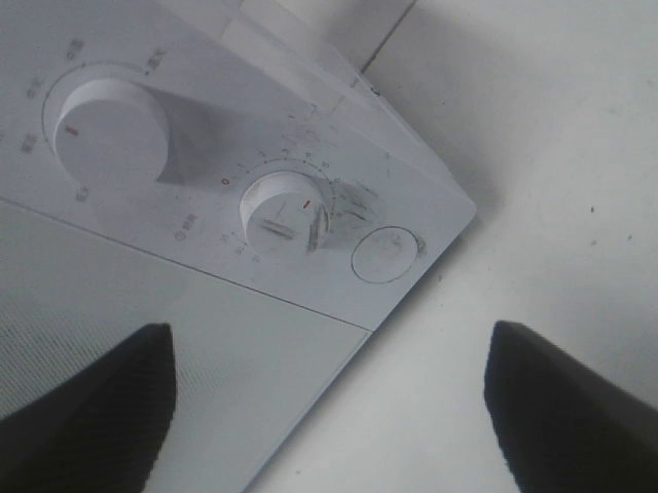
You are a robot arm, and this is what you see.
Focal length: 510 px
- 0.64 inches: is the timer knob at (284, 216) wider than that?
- yes
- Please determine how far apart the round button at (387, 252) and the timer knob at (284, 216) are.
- 2.7 inches
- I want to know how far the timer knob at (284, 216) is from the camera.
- 8.5 inches
